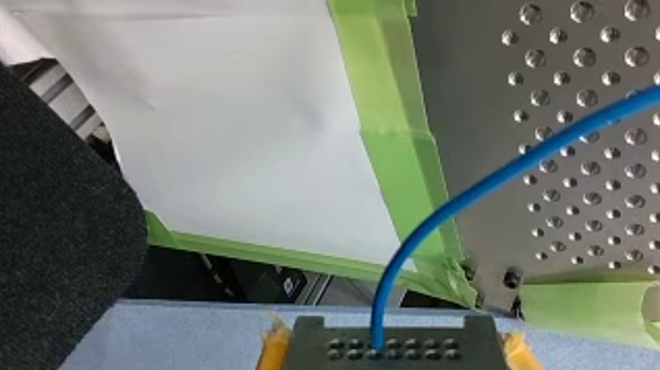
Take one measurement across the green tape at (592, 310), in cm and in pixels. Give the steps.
Real size ≈ 7.3 cm
Edge pixels: (526, 318), (642, 315)
Size in pixels = √((642 − 526)² + (318 − 315)²) = 116 px
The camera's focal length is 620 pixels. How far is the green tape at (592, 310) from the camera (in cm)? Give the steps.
Depth = focal length × real size ÷ size in pixels = 620 × 7.3 ÷ 116 = 39.0 cm
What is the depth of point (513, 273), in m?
0.387
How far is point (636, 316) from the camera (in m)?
0.348
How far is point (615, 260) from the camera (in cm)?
34.8
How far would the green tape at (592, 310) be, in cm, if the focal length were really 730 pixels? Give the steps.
Depth = focal length × real size ÷ size in pixels = 730 × 7.3 ÷ 116 = 45.9 cm
